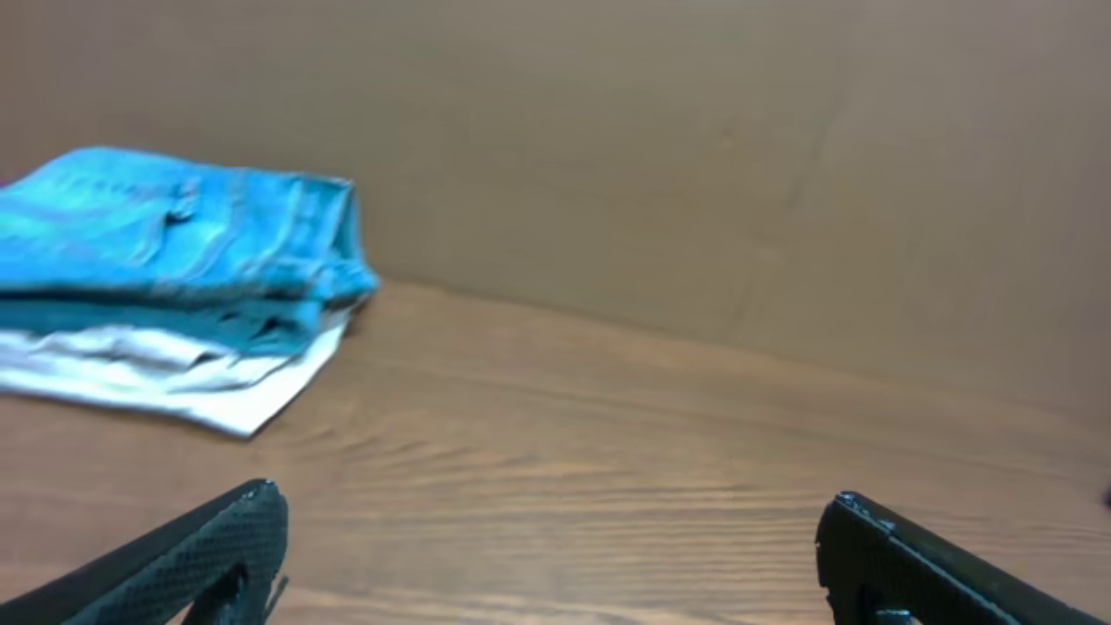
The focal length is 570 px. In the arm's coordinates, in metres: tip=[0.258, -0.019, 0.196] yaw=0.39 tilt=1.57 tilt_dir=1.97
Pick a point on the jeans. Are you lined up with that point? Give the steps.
Jeans: pixel (205, 252)
Going straight down, the gripper lands: below the image
Gap right in the image ~ -0.229 m
Gap up in the image ~ 0.316 m
Image right, in the arm's axes = (cos(yaw), sin(yaw)) = (cos(0.39), sin(0.39)) = (0.925, 0.380)
Image up, in the arm's axes = (-sin(yaw), cos(yaw)) = (-0.380, 0.925)
Move = gap right * image right + gap up * image up = -0.229 * (0.925, 0.380) + 0.316 * (-0.380, 0.925) = (-0.332, 0.205) m
Target = tip + move = (0.258, -0.019) + (-0.332, 0.205) = (-0.074, 0.186) m
Distance to move = sqrt((-0.332)**2 + 0.205**2) = 0.390 m
Lined up (within 0.02 m)? 0.390 >= 0.02, so no
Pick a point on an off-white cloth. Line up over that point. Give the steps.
Off-white cloth: pixel (113, 365)
Going straight down, the gripper lands: below the image
Gap right in the image ~ -0.240 m
Gap up in the image ~ 0.234 m
Image right, in the arm's axes = (cos(yaw), sin(yaw)) = (cos(0.39), sin(0.39)) = (0.925, 0.380)
Image up, in the arm's axes = (-sin(yaw), cos(yaw)) = (-0.380, 0.925)
Move = gap right * image right + gap up * image up = -0.240 * (0.925, 0.380) + 0.234 * (-0.380, 0.925) = (-0.311, 0.125) m
Target = tip + move = (0.258, -0.019) + (-0.311, 0.125) = (-0.053, 0.106) m
Distance to move = sqrt((-0.311)**2 + 0.125**2) = 0.335 m
Lined up before moving (within 0.02 m)? 0.335 >= 0.02, so no
